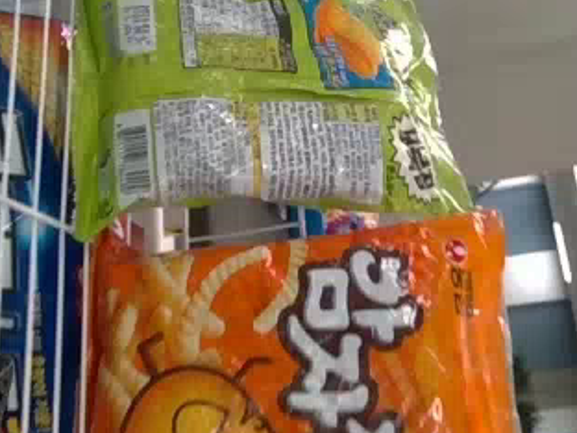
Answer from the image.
[request] how far away is the spot at (457, 311) from the camera in this shot
a) 52.0 cm b) 36.6 cm c) 25.7 cm d) 74.0 cm
[reply] b
[request] Which object has the greater depth, the spot at (213, 36) or the spot at (553, 139)?
a) the spot at (553, 139) b) the spot at (213, 36)
[reply] a
[request] Looking at this photo, what's the depth of the spot at (394, 271)?
a) 72.8 cm b) 37.0 cm c) 282.4 cm d) 143.4 cm
[reply] b
[request] The spot at (213, 36) is how far from the spot at (394, 104)?
a) 37.3 cm b) 24.9 cm c) 16.7 cm d) 11.1 cm
[reply] d
[request] From the camera, how far is the spot at (411, 291)?
a) 36.6 cm b) 10.7 cm c) 5.8 cm d) 19.8 cm
[reply] a
[request] Depth reading at the spot at (394, 104)?
a) 42.1 cm b) 78.1 cm
[reply] a
[request] Checking: how far is the spot at (134, 287) from my camera right now?
a) 37.0 cm b) 76.8 cm
[reply] a
[request] The spot at (134, 287) and the spot at (394, 271): distance?
a) 6.5 cm b) 13.1 cm
[reply] b
